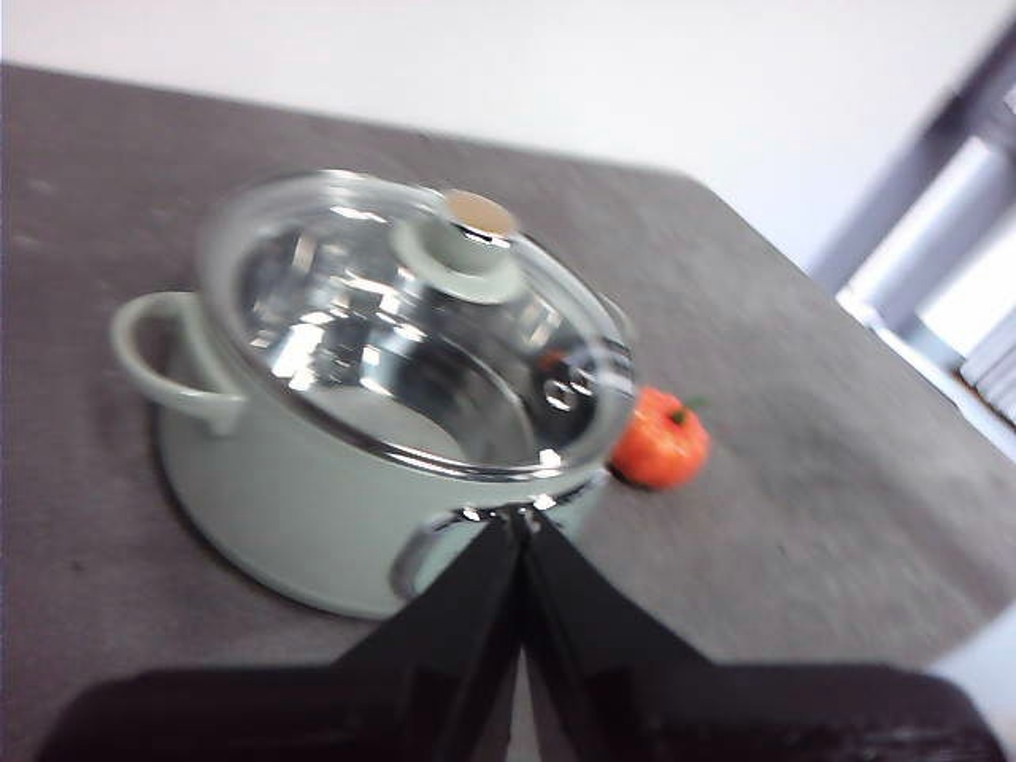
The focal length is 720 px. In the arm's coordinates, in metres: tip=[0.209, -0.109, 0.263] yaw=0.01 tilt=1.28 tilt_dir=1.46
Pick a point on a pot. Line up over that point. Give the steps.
Pot: pixel (319, 526)
Spot straight below the gripper: below the picture
Gap right in the picture: about -0.028 m
Gap up in the picture: about 0.127 m
Picture right, in the arm's axes = (cos(yaw), sin(yaw)) = (cos(0.01), sin(0.01)) = (1.000, 0.010)
Picture up, in the arm's axes = (-sin(yaw), cos(yaw)) = (-0.010, 1.000)
Move = gap right * picture right + gap up * picture up = -0.028 * (1.000, 0.010) + 0.127 * (-0.010, 1.000) = (-0.029, 0.127) m
New position = tip + move = (0.209, -0.109) + (-0.029, 0.127) = (0.180, 0.018) m
Distance to move = sqrt((-0.029)^2 + 0.127^2) = 0.130 m
Lined up already (within 0.02 m)? 0.130 >= 0.02, so no
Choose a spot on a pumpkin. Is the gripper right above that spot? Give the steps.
Pumpkin: pixel (659, 450)
Spot straight below the gripper: below the picture
Gap right in the picture: about 0.200 m
Gap up in the picture: about 0.305 m
Picture right, in the arm's axes = (cos(yaw), sin(yaw)) = (cos(0.01), sin(0.01)) = (1.000, 0.010)
Picture up, in the arm's axes = (-sin(yaw), cos(yaw)) = (-0.010, 1.000)
Move = gap right * picture right + gap up * picture up = 0.200 * (1.000, 0.010) + 0.305 * (-0.010, 1.000) = (0.197, 0.307) m
New position = tip + move = (0.209, -0.109) + (0.197, 0.307) = (0.406, 0.198) m
Distance to move = sqrt(0.197^2 + 0.307^2) = 0.365 m
Lined up (within 0.02 m)? 0.365 >= 0.02, so no
